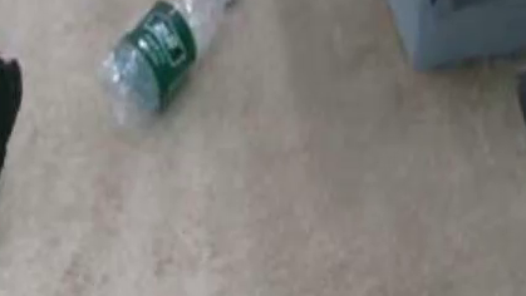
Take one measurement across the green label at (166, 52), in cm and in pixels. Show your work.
Actual span ~ 4.9 cm
Edges: (147, 61), (194, 39)
Span in pixels = sqrt((194 - 147)**2 + (61 - 39)**2) = 52 px
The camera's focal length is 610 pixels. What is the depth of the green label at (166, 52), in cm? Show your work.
Distance from the camera = focal length * actual span / span in pixels = 610 * 4.9 / 52 = 57.5 cm
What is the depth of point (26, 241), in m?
0.54
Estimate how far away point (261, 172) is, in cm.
54.3
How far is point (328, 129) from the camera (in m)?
0.56
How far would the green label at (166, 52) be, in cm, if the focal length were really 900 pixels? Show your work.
Distance from the camera = focal length * actual span / span in pixels = 900 * 4.9 / 52 = 84.8 cm
